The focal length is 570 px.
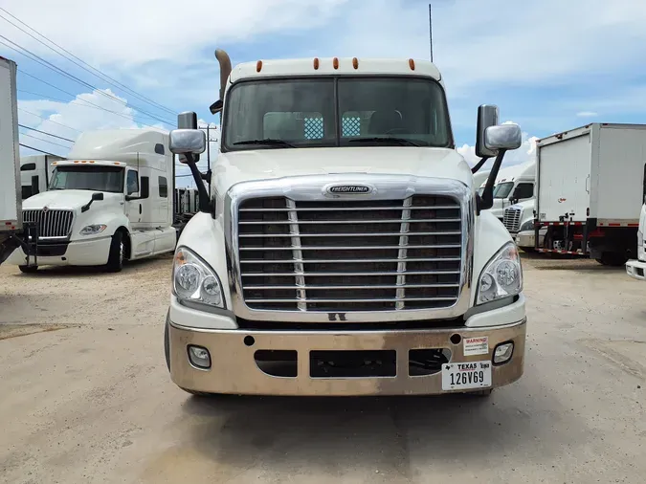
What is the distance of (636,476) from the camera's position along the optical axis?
10.3 feet

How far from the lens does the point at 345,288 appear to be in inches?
132

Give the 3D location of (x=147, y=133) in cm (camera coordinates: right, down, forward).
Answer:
(-466, -289, 1519)

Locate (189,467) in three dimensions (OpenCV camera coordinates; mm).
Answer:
(-778, 1309, 3312)

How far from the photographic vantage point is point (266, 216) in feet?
11.1

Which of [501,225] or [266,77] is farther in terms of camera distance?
[266,77]

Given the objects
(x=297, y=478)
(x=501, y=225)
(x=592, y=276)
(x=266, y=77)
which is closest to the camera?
(x=297, y=478)

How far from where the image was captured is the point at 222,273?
11.2ft

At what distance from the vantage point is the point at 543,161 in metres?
15.6

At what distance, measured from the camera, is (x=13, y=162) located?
334 inches

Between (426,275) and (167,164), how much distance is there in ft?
45.1

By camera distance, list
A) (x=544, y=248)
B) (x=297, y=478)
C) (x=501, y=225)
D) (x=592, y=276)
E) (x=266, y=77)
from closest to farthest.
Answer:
(x=297, y=478)
(x=501, y=225)
(x=266, y=77)
(x=592, y=276)
(x=544, y=248)

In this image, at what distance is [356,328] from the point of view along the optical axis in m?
3.40

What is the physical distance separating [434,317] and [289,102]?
2.26 m

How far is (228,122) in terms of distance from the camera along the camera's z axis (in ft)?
15.8

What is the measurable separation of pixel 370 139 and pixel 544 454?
2520 mm

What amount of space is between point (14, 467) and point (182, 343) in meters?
1.20

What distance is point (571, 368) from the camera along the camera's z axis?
5191 millimetres

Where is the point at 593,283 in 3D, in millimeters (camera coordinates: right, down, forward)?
(5341, 821, 11250)

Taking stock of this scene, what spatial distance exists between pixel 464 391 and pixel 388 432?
69cm

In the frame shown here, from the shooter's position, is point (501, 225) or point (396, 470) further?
point (501, 225)

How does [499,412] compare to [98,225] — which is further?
[98,225]

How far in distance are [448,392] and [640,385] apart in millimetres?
2370
